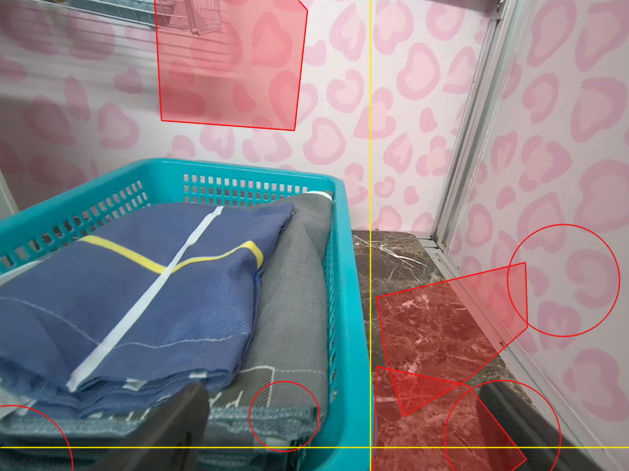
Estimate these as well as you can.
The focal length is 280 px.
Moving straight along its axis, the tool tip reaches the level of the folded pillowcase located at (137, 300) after 4 inches.
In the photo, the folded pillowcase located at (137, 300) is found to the left of the gripper.
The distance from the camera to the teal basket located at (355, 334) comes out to 6 inches.
